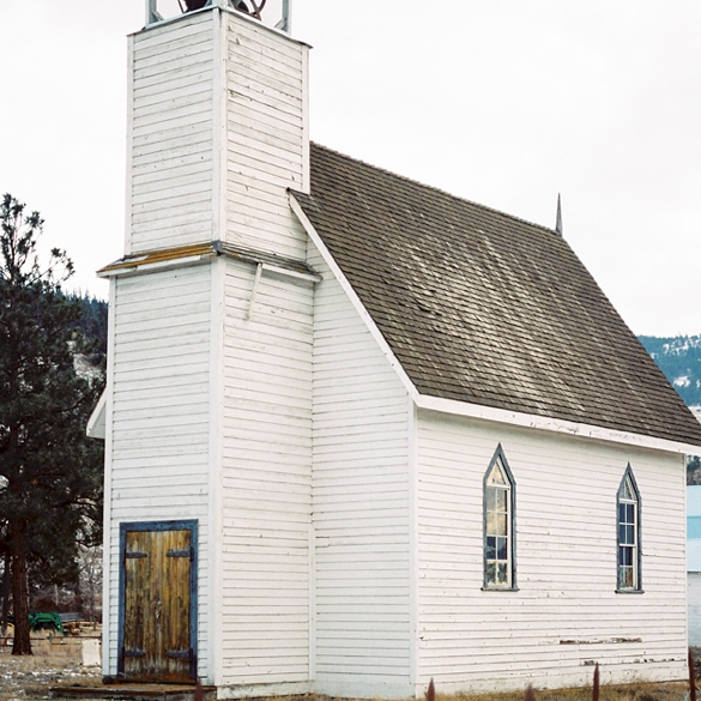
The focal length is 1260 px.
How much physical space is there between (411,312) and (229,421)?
12.0ft

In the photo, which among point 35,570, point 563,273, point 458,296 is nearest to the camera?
point 458,296

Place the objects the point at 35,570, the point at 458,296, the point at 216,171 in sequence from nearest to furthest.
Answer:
the point at 216,171, the point at 458,296, the point at 35,570

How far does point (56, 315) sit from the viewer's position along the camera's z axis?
3295 centimetres

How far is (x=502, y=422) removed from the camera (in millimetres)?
20445

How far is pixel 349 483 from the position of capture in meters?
19.4

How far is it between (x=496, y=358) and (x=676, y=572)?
24.4 feet

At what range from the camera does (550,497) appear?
2198 cm

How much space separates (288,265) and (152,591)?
17.4 ft

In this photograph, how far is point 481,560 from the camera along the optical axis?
65.8 feet

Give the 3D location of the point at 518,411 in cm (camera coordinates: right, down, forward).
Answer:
(276, 100, 2058)

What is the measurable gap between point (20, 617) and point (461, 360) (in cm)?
1886

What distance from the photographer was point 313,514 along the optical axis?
65.0 ft

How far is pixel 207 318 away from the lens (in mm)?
18709

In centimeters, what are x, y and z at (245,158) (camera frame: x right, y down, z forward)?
(-162, -295, 1930)

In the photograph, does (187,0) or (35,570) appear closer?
(187,0)

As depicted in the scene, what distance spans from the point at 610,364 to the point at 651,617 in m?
5.15

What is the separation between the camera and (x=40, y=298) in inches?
1320

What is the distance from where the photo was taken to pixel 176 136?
19.4 meters

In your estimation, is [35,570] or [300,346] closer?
[300,346]

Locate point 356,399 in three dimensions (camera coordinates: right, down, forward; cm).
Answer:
(10, 76, 1949)

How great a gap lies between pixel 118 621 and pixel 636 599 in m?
10.5
